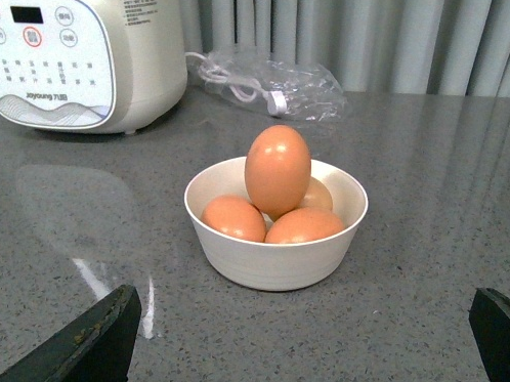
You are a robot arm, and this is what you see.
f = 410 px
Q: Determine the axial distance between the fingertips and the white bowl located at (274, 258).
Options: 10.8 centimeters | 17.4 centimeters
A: 10.8 centimeters
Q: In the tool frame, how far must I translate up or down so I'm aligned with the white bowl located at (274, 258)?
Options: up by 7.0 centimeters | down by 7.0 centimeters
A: down by 7.0 centimeters
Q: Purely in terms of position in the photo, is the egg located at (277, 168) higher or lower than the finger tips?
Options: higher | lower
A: higher
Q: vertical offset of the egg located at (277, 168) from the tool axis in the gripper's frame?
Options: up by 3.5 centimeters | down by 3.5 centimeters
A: down by 3.5 centimeters
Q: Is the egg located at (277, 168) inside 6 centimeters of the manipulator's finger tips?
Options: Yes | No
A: No
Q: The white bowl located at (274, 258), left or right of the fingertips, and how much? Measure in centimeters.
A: Left by 0.3 centimeters
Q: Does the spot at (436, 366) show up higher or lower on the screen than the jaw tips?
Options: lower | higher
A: lower
